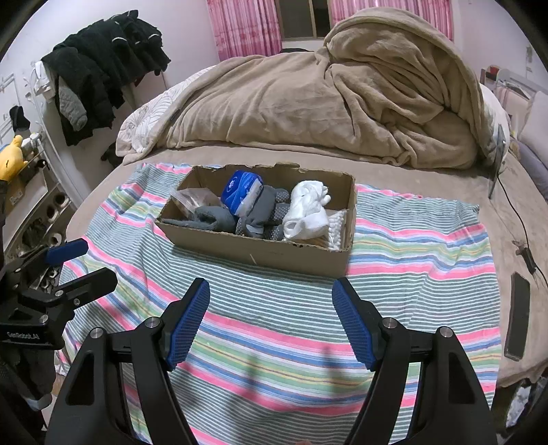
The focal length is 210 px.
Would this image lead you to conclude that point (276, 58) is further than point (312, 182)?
Yes

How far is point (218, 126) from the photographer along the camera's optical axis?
20.70 inches

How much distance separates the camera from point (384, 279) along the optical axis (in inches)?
8.52

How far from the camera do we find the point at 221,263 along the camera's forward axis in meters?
0.278

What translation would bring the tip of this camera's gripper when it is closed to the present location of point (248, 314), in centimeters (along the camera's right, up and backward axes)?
(-2.7, -6.9, -10.3)

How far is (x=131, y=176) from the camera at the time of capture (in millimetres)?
429

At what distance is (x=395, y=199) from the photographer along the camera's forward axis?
311 millimetres

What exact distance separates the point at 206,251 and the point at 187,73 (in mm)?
2523

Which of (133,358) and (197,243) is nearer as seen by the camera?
(133,358)

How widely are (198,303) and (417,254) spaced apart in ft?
0.884

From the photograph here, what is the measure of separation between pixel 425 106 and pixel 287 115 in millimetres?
337

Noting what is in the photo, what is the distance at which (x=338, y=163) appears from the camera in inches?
17.84

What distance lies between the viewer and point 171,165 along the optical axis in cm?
46.4

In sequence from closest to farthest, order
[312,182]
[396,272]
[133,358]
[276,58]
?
[133,358] → [396,272] → [312,182] → [276,58]

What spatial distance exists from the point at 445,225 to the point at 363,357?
33.3 centimetres

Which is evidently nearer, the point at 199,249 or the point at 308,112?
the point at 199,249

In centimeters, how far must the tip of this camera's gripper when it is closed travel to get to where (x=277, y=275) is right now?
12.9

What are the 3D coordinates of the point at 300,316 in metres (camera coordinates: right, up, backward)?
(0.033, -0.104, -0.221)

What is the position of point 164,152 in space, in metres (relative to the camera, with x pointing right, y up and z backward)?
(-0.363, 0.247, -0.625)

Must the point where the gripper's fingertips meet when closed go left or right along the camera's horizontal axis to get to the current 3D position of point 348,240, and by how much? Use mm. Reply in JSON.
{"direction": "right", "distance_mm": 77}

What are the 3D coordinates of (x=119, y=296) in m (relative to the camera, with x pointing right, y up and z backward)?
(-0.225, -0.106, -0.240)

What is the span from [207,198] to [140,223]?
203 mm

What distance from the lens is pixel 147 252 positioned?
0.293 meters

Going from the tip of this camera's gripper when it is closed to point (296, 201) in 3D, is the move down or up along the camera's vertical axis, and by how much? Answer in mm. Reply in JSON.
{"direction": "up", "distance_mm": 64}

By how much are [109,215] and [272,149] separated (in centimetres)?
43.4

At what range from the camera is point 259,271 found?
0.860 feet

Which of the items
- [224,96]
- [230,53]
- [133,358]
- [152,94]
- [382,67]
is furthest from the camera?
[230,53]
